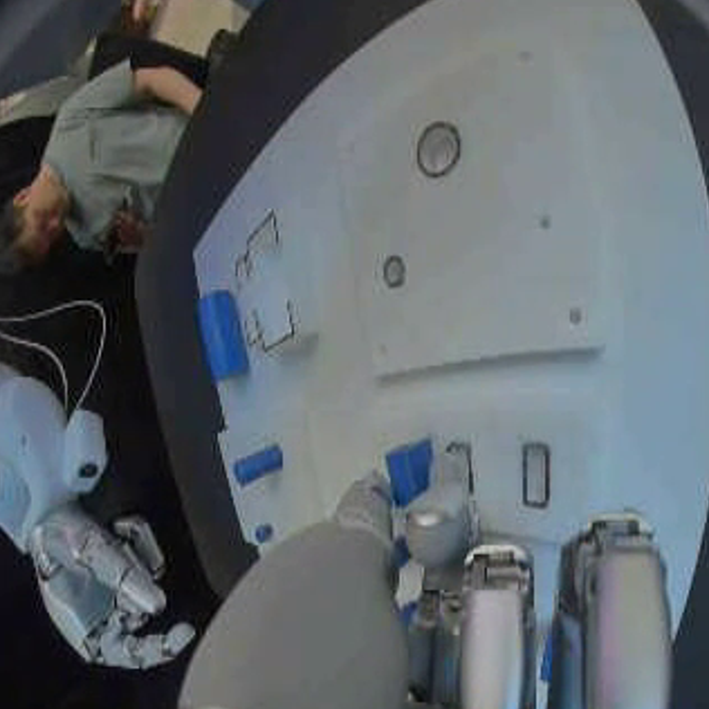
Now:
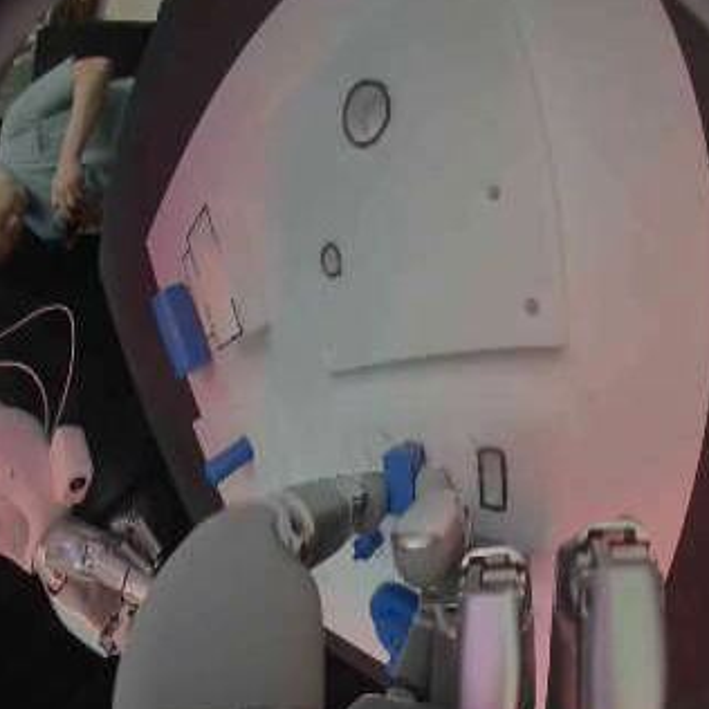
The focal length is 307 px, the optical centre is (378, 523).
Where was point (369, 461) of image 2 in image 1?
hidden
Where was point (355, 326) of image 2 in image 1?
[412, 330]
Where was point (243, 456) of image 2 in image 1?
[272, 462]
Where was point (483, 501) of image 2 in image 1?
[526, 498]
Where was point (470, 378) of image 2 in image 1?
[517, 380]
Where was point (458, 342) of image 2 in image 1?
[510, 345]
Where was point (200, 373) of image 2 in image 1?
[235, 380]
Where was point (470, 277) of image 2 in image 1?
[522, 289]
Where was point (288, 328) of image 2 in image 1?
[340, 334]
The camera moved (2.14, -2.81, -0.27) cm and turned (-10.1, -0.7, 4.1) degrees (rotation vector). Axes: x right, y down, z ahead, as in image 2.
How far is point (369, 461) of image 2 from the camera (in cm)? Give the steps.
In image 1: hidden, so can't triangulate
Depth ≈ 16.0 cm
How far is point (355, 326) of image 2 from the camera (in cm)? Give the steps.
In image 1: (412, 330)
Lens distortion: too large to triangulate
Depth ≈ 12.0 cm
